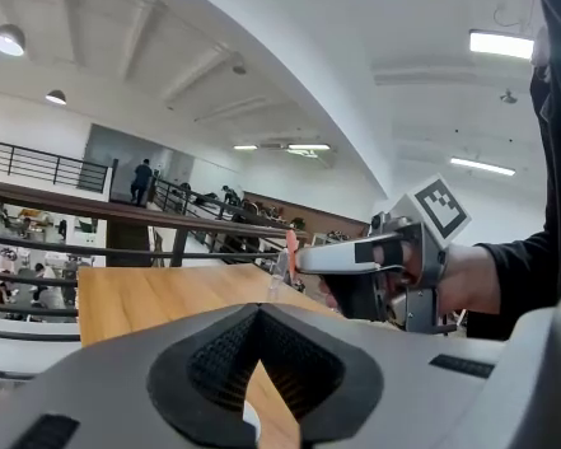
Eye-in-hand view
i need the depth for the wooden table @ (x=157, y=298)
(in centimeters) The wooden table @ (x=157, y=298) sits about 58.0 cm away.
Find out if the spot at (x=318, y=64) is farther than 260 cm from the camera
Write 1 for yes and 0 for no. 0
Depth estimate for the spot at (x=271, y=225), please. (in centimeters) Estimated at 210.2 cm.
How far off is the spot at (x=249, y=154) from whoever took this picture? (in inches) The depth is 255.1 in.
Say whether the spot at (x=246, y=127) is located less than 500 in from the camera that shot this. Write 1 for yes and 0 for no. 1
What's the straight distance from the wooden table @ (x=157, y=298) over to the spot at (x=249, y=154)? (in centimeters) Around 654.3 cm, point to point.
